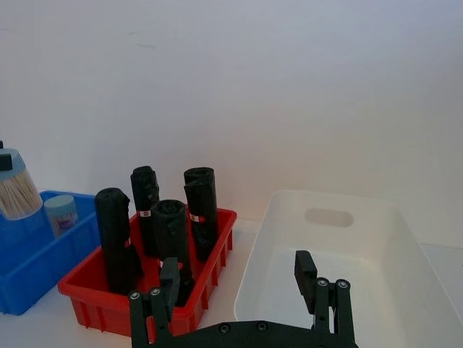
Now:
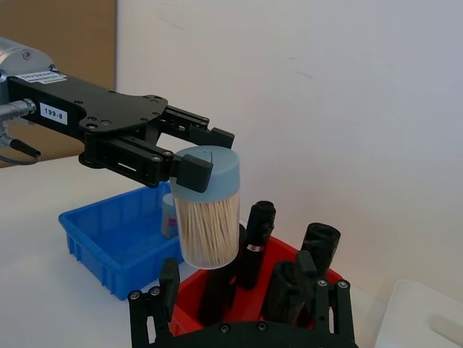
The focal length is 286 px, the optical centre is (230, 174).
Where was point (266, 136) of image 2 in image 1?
[135, 114]
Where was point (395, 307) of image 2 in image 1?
[279, 217]
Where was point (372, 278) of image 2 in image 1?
[265, 207]
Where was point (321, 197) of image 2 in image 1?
[201, 153]
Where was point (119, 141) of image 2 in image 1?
moved
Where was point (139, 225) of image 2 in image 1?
[29, 242]
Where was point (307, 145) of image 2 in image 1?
[172, 110]
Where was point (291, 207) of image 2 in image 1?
[180, 173]
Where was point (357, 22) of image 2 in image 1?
out of view
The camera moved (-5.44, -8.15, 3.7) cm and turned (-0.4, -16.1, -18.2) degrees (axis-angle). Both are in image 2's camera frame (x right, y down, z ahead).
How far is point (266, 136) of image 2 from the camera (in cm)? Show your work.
Same point in image 1: (135, 114)
Lens distortion: small
With the camera's turn undone = (135, 114) rotated by (0.4, 16.1, 18.2) degrees = (240, 101)
Disparity in y = 101 - 136 = -35 px
Pixels from centre = 101 - 174 = -73 px
Depth = (focal length × move down - pixels from centre × move ahead) / disparity = (286 × (-8.15) - (-73) × 3.7) / (-35) = (-2330.9 - (-270.1)) / (-35) = -2060.8 / (-35) = 58.9 cm
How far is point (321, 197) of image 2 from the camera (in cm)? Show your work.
Same point in image 1: (201, 153)
Lens distortion: small
With the camera's turn undone = (201, 153) rotated by (0.4, 16.1, 18.2) degrees = (289, 155)
Disparity in y = 155 - 197 = -42 px
Pixels from centre = 155 - 174 = -19 px
Depth = (focal length × move down - pixels from centre × move ahead) / disparity = (286 × (-8.15) - (-19) × 3.7) / (-42) = (-2330.9 - (-70.3)) / (-42) = -2260.6 / (-42) = 53.8 cm
